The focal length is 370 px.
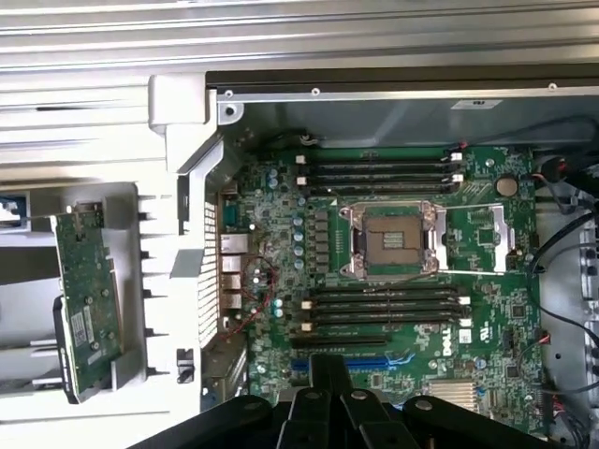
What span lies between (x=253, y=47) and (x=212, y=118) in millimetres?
211

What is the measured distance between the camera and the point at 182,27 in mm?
385

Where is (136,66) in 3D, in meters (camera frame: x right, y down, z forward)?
(-0.172, -0.171, 0.386)

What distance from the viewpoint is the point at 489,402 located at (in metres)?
0.35

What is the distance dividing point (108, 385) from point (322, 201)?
26.0 centimetres

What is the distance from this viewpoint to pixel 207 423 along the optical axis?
0.301 feet

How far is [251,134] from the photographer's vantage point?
29.9cm

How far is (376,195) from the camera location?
1.181ft

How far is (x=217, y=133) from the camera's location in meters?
0.22

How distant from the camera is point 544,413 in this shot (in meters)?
0.35

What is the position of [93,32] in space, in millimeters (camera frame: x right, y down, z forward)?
(-220, -210, 389)

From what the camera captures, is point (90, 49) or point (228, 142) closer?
point (228, 142)

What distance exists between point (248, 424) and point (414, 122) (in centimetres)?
25.9

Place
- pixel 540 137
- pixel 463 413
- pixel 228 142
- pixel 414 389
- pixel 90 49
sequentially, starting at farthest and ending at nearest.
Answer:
pixel 90 49 > pixel 414 389 > pixel 540 137 > pixel 228 142 > pixel 463 413

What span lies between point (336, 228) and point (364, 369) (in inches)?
5.47

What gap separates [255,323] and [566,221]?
0.33m

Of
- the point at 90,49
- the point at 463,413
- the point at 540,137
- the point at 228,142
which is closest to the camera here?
the point at 463,413

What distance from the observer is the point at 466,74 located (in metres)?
0.21

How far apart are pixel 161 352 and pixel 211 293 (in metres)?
0.12

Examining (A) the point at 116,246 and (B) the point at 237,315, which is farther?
(A) the point at 116,246

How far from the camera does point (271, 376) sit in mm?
355

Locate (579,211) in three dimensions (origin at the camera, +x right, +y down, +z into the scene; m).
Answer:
(0.284, -0.017, 0.368)

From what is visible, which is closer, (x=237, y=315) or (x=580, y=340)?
(x=237, y=315)
